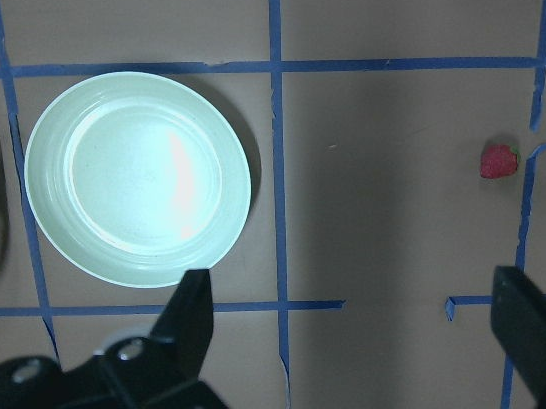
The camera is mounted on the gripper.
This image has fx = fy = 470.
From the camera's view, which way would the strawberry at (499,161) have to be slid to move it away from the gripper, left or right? Right
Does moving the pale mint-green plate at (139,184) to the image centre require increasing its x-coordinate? Yes
